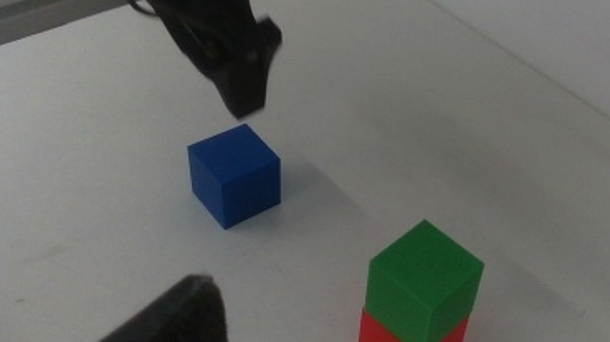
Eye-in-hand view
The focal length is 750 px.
<question>Going by the picture, should the green cube seen at [425, 273] be shifted right or left to make it more off-centre?</question>
<answer>right</answer>
<question>When the green cube seen at [425, 273] is dragged toward the photo's centre, which side of it leads, left or right?</question>
<answer>left</answer>
